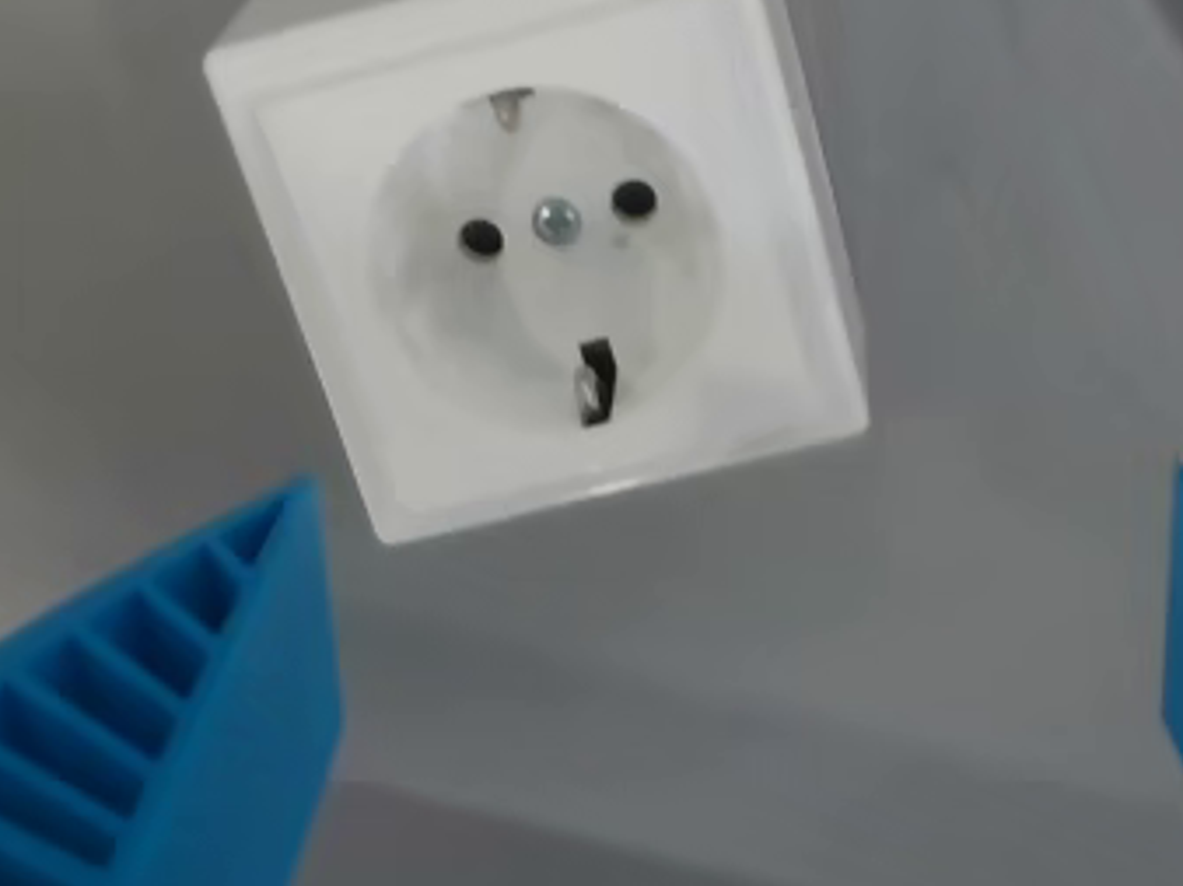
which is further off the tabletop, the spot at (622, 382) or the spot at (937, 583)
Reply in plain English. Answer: It's the spot at (622, 382).
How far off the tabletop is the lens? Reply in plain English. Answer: It's 27.7 cm up.
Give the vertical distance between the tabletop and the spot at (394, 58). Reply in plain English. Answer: Its height is 4.7 cm.
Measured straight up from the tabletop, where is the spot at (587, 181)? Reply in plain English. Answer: It's 3.2 cm up.
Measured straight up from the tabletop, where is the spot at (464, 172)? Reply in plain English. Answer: It's 3.7 cm up.
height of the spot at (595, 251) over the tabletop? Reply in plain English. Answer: It's 3.3 cm up.
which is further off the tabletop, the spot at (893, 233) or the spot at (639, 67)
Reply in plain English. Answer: The spot at (639, 67) is higher.
